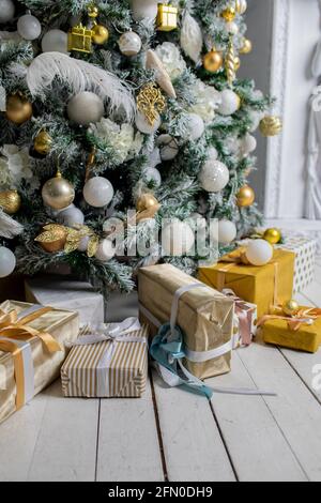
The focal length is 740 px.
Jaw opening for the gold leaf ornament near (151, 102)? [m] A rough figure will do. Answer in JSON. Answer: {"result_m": 0.08}
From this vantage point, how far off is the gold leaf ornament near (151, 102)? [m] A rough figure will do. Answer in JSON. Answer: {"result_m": 2.18}
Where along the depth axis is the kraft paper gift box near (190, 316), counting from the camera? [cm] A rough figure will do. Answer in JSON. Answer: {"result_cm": 190}
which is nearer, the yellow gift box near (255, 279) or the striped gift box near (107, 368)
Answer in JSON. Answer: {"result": "striped gift box"}
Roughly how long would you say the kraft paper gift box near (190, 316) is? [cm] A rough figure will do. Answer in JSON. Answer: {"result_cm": 34}
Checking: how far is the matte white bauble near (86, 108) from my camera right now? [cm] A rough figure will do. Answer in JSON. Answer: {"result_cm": 214}
